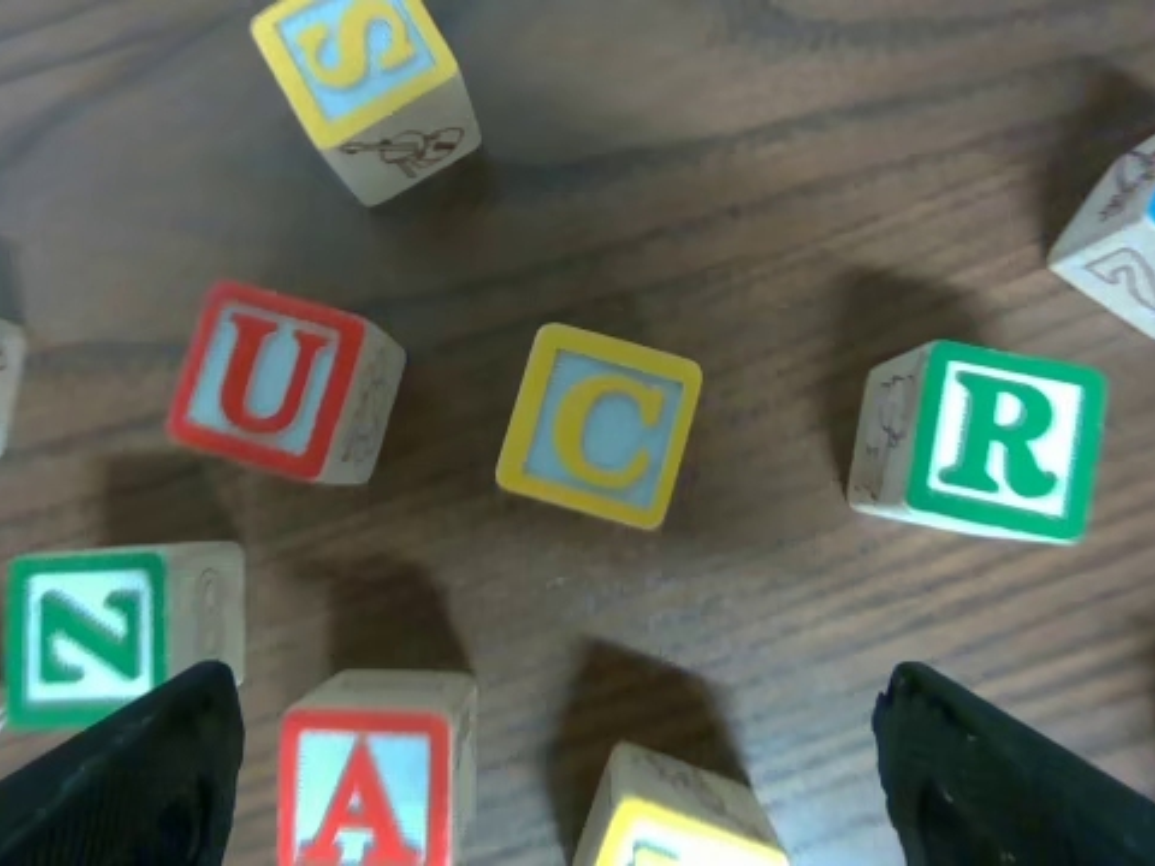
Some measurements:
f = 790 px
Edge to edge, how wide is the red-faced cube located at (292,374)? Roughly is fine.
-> 0.04 m
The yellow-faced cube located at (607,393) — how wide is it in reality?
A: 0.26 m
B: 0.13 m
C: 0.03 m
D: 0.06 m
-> C
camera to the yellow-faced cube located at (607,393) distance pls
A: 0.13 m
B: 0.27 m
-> A
